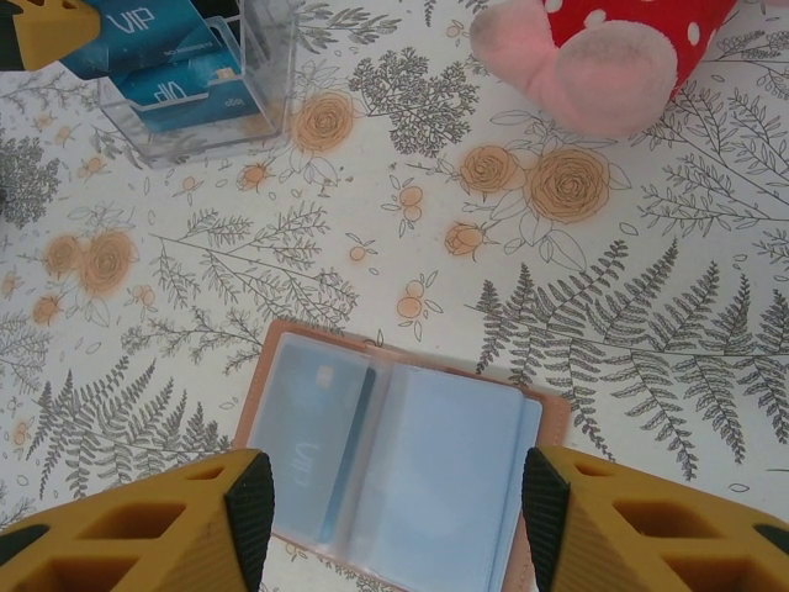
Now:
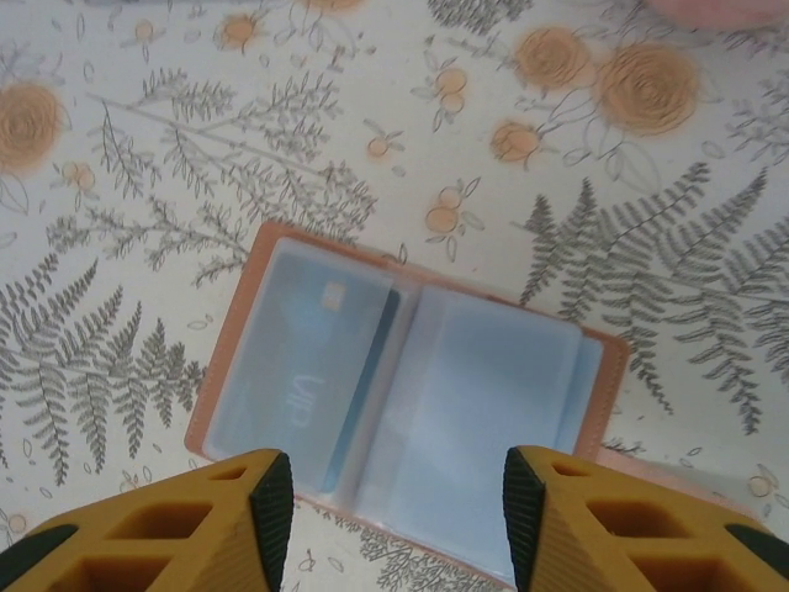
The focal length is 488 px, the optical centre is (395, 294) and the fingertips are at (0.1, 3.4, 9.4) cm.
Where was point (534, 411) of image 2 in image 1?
[490, 465]
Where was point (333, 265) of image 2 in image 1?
[323, 351]
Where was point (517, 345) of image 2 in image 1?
[470, 409]
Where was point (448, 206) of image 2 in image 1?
[413, 296]
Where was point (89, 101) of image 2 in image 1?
[151, 239]
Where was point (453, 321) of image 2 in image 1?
[418, 391]
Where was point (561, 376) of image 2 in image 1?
[508, 434]
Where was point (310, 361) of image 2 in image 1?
[308, 431]
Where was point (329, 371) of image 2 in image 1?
[323, 438]
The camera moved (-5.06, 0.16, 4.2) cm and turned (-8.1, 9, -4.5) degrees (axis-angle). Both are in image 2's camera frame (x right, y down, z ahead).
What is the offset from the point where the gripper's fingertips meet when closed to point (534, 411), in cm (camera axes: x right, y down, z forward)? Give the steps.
Same point in image 1: (490, 465)
Lens distortion: small
With the camera's turn undone = (490, 465) rotated by (8.1, -9, 4.5) degrees = (400, 392)
Disparity in x = 400 - 534 = -134 px
Pixels from centre = 400 - 395 = 5 px
Depth = (focal length × move right - pixels from centre × move ahead) / disparity = (488 × (-5.06) - 5 × 4.2) / (-134) = (-2469.28 - 21) / (-134) = -2490.28 / (-134) = 18.6 cm
Right of the camera = (x - centre x) × depth / focal length = (534 - 395) × 18.6 / 488 = 5.3 cm
Down from the camera = (y - centre y) × depth / focal length = (411 - 294) × 18.6 / 488 = 4.5 cm
Offset = (right, down, depth) - fingertips = (5.3, 4.5, 18.6) - (0.1, 3.4, 9.4) = (5.2, 1.1, 9.2) cm
Between the fingers? no
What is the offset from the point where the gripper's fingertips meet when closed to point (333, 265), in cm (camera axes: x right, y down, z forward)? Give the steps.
Same point in image 1: (323, 351)
Lens distortion: small
With the camera's turn undone = (323, 351) rotated by (8.1, -9, 4.5) degrees = (241, 273)
Disparity in x = 241 - 333 = -92 px
Pixels from centre = 241 - 395 = -154 px
Depth = (focal length × move right - pixels from centre × move ahead) / disparity = (488 × (-5.06) - (-154) × 4.2) / (-92) = (-2469.28 - (-646.8)) / (-92) = -1822.48 / (-92) = 19.8 cm
Right of the camera = (x - centre x) × depth / focal length = (333 - 395) × 19.8 / 488 = -2.5 cm
Down from the camera = (y - centre y) × depth / focal length = (265 - 294) × 19.8 / 488 = -1.2 cm
Offset = (right, down, depth) - fingertips = (-2.5, -1.2, 19.8) - (0.1, 3.4, 9.4) = (-2.6, -4.6, 10.4) cm
Between the fingers? no
